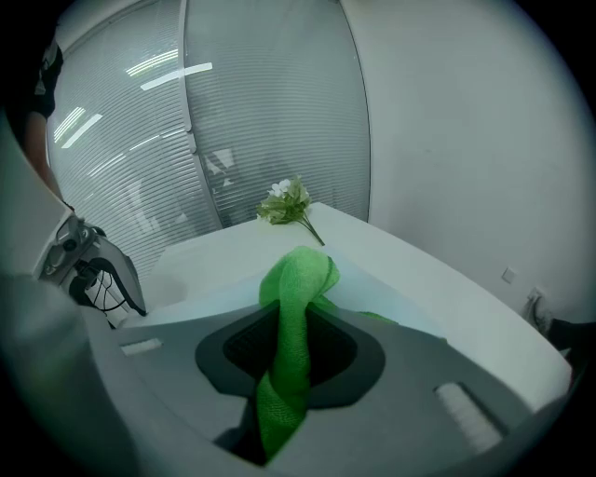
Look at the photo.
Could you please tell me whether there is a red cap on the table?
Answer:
No, there is no red cap on the table.
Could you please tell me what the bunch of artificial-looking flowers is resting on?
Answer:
On the white table
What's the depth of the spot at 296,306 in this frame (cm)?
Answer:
The depth is 9.5 cm.
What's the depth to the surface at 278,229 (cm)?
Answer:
Depth: 39.3 cm.
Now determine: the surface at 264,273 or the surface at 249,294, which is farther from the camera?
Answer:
The surface at 264,273 is more distant.
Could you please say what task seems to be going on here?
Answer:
The gripper seems to be picking up or moving a green cloth over a table.
